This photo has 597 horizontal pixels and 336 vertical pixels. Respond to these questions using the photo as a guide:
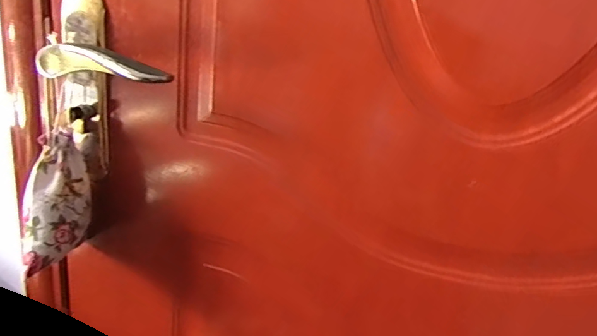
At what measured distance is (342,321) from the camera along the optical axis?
1.454 ft

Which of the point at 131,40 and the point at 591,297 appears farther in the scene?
the point at 131,40

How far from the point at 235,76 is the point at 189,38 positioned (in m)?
0.053

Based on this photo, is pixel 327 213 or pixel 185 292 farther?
pixel 185 292

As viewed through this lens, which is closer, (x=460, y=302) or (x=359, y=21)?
(x=359, y=21)

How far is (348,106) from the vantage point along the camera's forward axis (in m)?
0.386

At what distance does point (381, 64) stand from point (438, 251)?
167 millimetres

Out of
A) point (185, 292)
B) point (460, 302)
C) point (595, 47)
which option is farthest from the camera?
point (185, 292)

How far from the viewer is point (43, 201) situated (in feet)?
1.359

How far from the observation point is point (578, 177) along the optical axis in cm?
34.6

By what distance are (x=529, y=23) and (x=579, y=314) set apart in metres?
0.236

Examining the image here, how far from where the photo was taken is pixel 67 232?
426 mm

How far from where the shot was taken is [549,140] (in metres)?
0.346

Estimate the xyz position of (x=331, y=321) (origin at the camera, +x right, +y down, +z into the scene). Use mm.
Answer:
(32, 151, 450)

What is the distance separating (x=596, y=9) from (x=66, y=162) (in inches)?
17.68

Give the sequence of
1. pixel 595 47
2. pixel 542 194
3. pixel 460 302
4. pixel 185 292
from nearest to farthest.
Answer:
pixel 595 47 < pixel 542 194 < pixel 460 302 < pixel 185 292

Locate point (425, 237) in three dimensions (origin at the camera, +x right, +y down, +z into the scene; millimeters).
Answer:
(109, 59, 394)

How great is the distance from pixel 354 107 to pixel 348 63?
3.7cm

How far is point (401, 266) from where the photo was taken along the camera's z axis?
408 millimetres

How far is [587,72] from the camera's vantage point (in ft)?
1.076

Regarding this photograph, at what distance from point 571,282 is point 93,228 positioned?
18.12 inches

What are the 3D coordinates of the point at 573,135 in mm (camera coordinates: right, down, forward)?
(204, -24, 340)

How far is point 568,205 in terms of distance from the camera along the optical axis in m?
0.354
